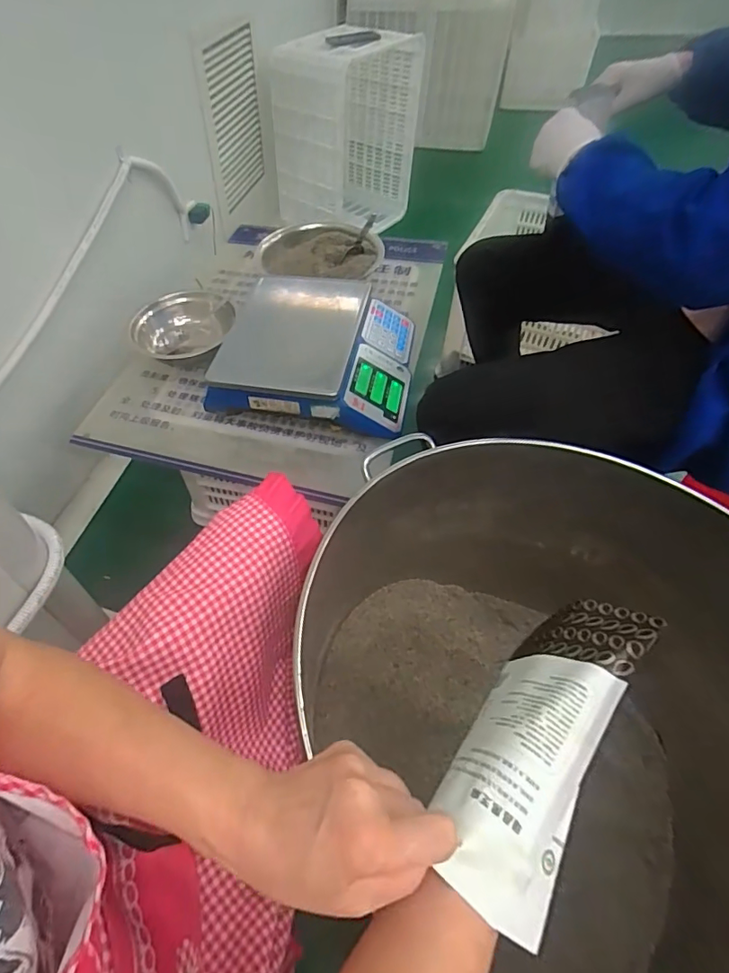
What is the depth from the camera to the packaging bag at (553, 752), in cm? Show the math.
Edges: (605, 602), (483, 922)
Real size across the view ≈ 22.4 cm
Apparent size = √((605 − 483)² + (922 − 602)²) = 342 px
Focal length ≈ 500 px
Distance from the camera = focal length × real size / apparent size = 500 × 22.4 / 342 = 32.7 cm
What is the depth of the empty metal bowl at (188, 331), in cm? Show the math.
Edges: (129, 331), (235, 314)
Real size across the view ≈ 21.6 cm
Apparent size = √((235 − 129)² + (331 − 314)²) = 107 px
Distance from the camera = focal length × real size / apparent size = 500 × 21.6 / 107 = 100.9 cm
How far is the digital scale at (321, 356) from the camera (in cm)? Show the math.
Edges: (212, 359), (409, 389)
Real size across the view ≈ 35.3 cm
Apparent size = √((409 − 212)² + (389 − 359)²) = 199 px
Distance from the camera = focal length × real size / apparent size = 500 × 35.3 / 199 = 88.7 cm
